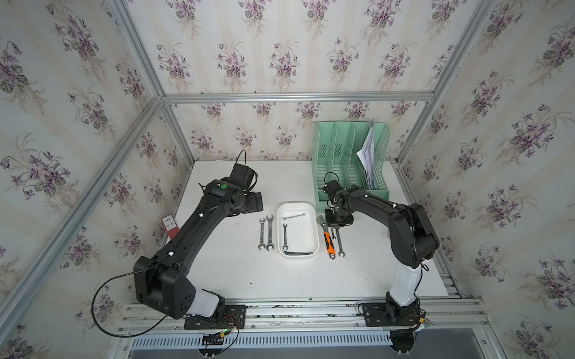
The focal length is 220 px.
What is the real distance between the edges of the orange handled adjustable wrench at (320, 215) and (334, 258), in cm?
19.1
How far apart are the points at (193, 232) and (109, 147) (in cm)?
51.3
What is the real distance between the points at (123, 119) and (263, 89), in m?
0.543
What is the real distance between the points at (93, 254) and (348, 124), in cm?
105.7
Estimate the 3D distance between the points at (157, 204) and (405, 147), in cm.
127.0
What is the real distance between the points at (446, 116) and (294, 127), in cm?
67.3
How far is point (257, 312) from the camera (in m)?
0.764
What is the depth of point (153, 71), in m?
0.866
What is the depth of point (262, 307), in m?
0.782
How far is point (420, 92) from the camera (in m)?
0.988
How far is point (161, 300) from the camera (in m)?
0.426
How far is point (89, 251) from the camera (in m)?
0.635
